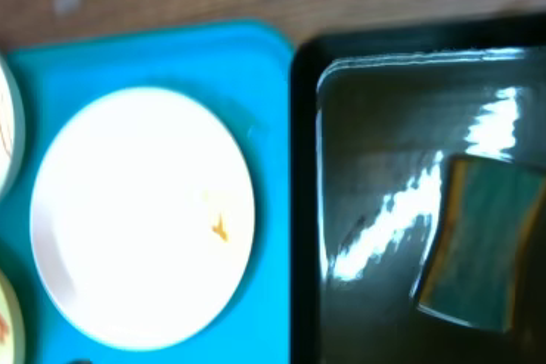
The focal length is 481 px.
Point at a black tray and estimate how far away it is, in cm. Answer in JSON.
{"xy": [306, 243], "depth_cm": 32.0}
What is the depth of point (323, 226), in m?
0.324
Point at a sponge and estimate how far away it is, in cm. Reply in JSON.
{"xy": [481, 243], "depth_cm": 29.7}
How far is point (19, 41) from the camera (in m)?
0.404
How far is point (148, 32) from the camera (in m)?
0.357
